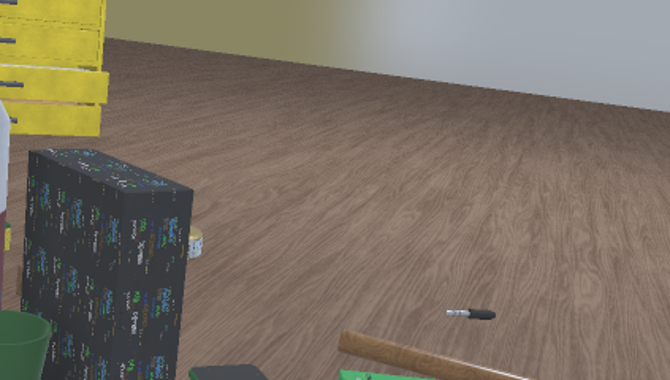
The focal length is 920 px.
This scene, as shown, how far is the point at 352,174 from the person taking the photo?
2.055m

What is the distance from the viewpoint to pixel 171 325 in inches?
28.99

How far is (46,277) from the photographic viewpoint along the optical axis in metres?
0.778

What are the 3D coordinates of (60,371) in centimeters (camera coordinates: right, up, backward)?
(-23.5, -15.6, -76.6)

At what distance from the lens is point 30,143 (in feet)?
6.337

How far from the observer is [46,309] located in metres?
0.781

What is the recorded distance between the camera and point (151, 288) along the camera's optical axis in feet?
2.341

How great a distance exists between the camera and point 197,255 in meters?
1.249

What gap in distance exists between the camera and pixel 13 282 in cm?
105.2

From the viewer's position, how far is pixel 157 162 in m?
1.906
